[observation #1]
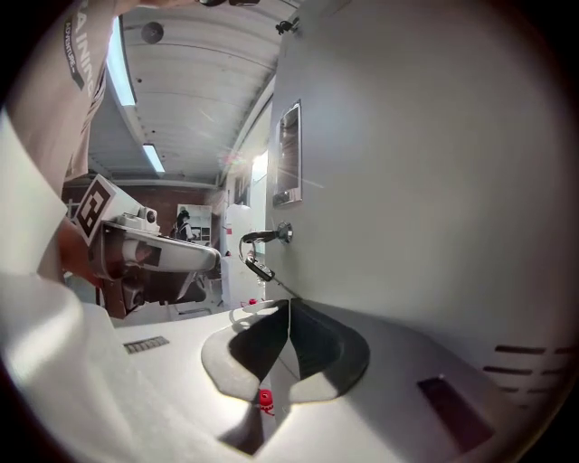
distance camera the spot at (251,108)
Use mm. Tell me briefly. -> Looks like 1498mm.
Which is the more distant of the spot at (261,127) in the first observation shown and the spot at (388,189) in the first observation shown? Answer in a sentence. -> The more distant is the spot at (261,127) in the first observation shown.
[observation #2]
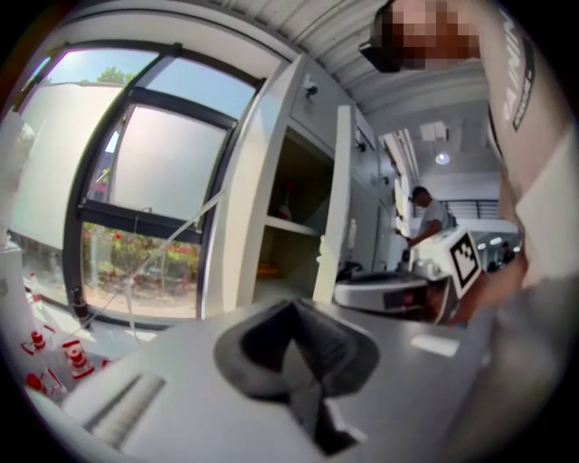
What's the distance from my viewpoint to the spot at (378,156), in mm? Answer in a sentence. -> I'd say 639mm.
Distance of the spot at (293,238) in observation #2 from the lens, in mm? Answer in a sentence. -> Its depth is about 582mm.
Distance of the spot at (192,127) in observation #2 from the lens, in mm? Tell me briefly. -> Looks like 685mm.
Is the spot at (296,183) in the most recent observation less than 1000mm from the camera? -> Yes.
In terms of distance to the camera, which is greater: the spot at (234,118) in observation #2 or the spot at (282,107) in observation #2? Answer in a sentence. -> That would be the spot at (234,118) in observation #2.
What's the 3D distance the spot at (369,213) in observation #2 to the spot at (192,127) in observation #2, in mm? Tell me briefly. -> approx 1239mm
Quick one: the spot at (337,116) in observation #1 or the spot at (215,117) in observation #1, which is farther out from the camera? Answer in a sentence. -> It's the spot at (215,117) in observation #1.
